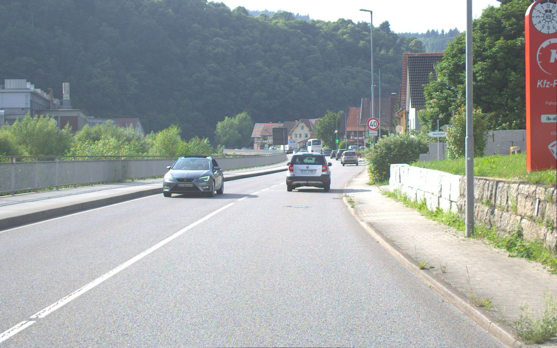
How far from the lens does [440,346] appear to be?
26.5ft

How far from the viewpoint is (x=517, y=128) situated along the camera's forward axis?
44926mm

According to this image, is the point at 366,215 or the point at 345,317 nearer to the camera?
the point at 345,317

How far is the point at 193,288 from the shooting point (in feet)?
37.7

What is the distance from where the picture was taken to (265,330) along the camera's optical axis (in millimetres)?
8681

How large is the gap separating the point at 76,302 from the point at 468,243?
7574 millimetres

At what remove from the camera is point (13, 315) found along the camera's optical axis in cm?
936

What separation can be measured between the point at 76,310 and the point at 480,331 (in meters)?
3.91

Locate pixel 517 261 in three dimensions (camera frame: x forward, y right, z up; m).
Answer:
(13.10, 3.17, -1.20)

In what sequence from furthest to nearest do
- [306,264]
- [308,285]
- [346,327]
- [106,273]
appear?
[306,264] → [106,273] → [308,285] → [346,327]

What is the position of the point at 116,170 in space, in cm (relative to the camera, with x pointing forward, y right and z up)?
(4262, -687, 0)

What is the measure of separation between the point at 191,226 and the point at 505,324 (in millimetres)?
12576

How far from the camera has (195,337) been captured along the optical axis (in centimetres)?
837

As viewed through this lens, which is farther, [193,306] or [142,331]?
[193,306]

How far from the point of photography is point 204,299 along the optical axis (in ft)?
34.7

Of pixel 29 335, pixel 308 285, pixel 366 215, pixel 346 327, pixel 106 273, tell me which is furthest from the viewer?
pixel 366 215

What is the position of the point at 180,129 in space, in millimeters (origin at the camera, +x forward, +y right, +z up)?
(59540, -5770, 2416)

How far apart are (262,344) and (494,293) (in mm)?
3372

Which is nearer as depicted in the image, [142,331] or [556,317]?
[556,317]

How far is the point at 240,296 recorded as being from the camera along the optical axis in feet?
35.6

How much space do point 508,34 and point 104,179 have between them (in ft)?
66.8

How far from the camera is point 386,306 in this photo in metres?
10.3

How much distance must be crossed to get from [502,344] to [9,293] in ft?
18.2
